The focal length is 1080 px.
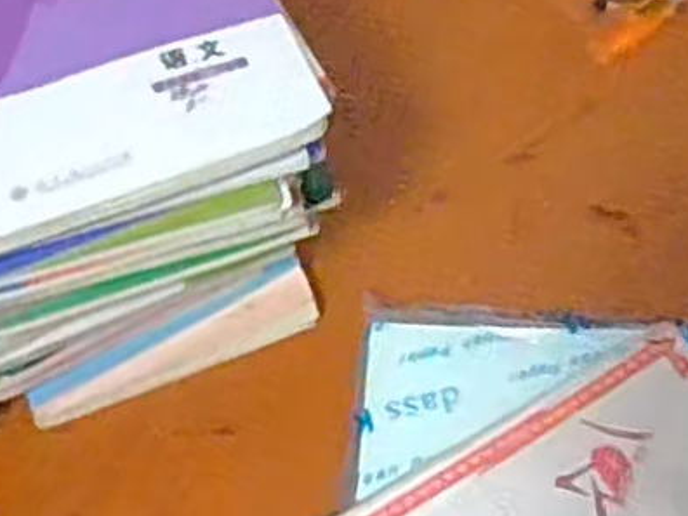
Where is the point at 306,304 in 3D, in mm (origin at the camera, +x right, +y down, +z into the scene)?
(-21, 28, 674)

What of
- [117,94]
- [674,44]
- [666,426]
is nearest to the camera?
[117,94]

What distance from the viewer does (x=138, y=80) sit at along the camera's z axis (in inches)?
18.84

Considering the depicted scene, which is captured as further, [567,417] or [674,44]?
[674,44]

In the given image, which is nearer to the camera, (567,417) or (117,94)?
(117,94)

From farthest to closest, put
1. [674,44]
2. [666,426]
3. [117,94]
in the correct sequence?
[674,44] → [666,426] → [117,94]

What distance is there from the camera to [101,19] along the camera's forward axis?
19.83 inches

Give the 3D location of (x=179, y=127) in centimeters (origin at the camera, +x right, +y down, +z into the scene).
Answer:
(-6.6, -5.4, 46.7)

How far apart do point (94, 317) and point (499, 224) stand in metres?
0.270

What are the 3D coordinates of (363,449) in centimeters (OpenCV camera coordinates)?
(1.3, 10.7, 62.3)

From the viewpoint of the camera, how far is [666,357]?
1.976 ft

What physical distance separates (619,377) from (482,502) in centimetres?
10.5

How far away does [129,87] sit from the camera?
0.477 meters

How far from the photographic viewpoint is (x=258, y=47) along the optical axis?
0.482 metres

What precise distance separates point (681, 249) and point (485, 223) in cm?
13.4

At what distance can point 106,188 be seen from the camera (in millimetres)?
457

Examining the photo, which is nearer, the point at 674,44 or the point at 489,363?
the point at 489,363

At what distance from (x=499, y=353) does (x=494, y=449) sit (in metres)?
0.060

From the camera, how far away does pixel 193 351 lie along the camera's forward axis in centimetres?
66.2

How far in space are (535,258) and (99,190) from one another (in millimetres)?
338

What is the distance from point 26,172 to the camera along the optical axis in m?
0.460

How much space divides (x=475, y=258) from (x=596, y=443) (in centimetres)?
16.4

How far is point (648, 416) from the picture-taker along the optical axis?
23.37 inches
